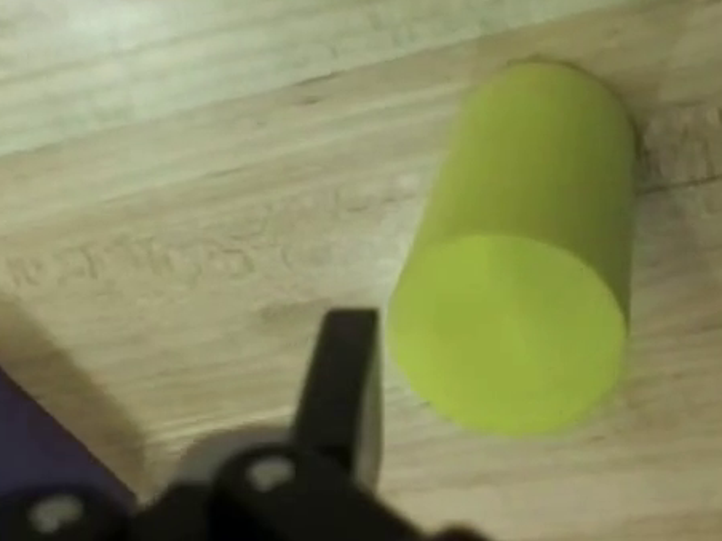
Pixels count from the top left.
Which side of the image centre has room free of the yellow cylinder @ x=511, y=291, left or right?
Left

Dragging the yellow cylinder @ x=511, y=291 to the right in the image: away from the centre or toward the centre?
Away from the centre

